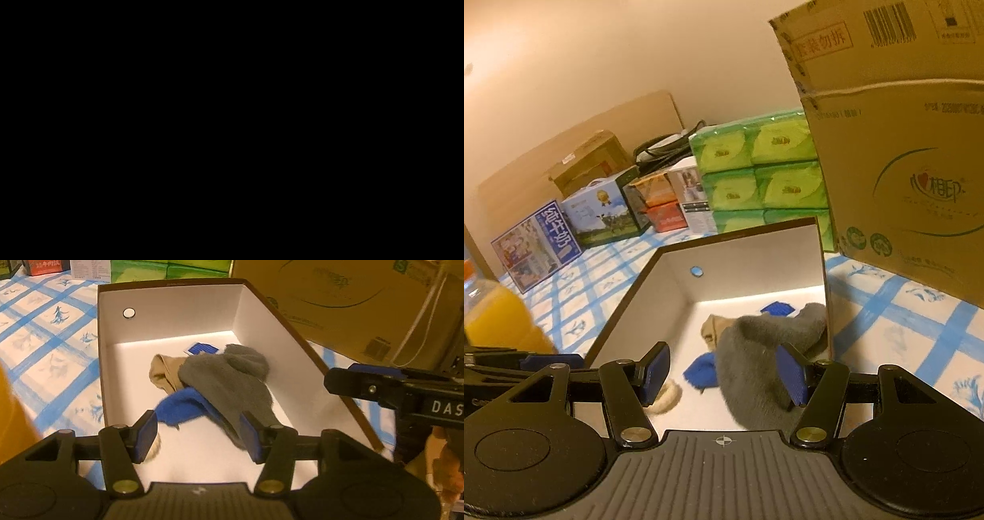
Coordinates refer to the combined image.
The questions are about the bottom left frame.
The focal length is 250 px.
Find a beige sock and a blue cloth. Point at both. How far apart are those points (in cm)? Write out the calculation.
Beige sock: pixel (164, 371), depth: about 35.6 cm
Blue cloth: pixel (179, 408), depth: about 31.6 cm
Difference in the image plane: about 5.1 cm
Depth difference = 35.6 - 31.6 = 4.0 cm
Straight-line distance = sqrt(difference in the image plane^2 + depth difference^2) = sqrt(5.1^2 + 4.0^2) = 6.5 cm
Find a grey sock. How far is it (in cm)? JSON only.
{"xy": [226, 377], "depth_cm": 30.1}
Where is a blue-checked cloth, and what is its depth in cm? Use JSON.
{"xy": [39, 344], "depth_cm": 38.6}
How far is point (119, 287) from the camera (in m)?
0.344
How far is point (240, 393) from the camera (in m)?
0.293
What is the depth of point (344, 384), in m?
0.149
